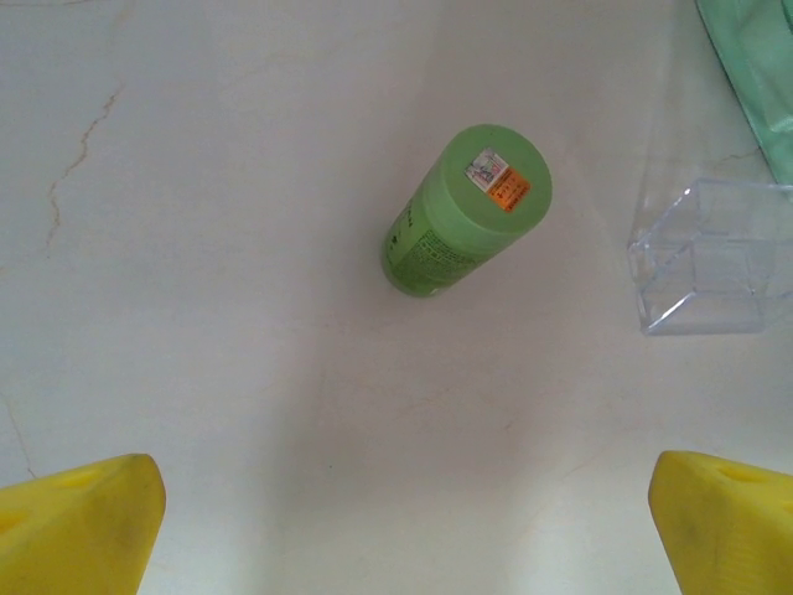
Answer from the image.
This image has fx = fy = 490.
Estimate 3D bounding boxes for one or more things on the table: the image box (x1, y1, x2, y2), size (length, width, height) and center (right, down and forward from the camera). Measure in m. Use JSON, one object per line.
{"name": "green bottle", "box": [382, 125, 551, 296], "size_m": [0.049, 0.045, 0.106], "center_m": [0.026, -0.034, 0.243]}

